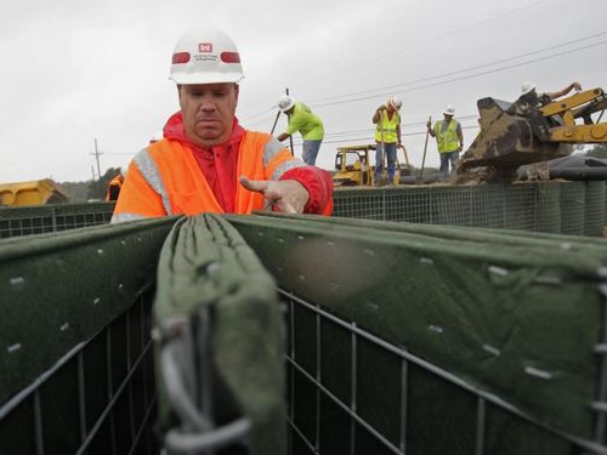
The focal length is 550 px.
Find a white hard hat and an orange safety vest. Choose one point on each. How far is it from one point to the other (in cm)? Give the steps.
White hard hat: pixel (205, 58), depth ≈ 175.1 cm
Orange safety vest: pixel (186, 181), depth ≈ 179.7 cm
Offset across the image ≈ 39.0 cm
Depth offset = 179.7 - 175.1 = 4.6 cm
Total distance = sqrt(offset across the image^2 + depth offset^2) = sqrt(39.0^2 + 4.6^2) = 39.3 cm
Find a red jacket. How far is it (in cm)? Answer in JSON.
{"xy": [228, 161], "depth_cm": 187.6}
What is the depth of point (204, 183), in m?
1.80
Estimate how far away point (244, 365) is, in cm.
57.5
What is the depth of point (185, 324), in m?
0.57
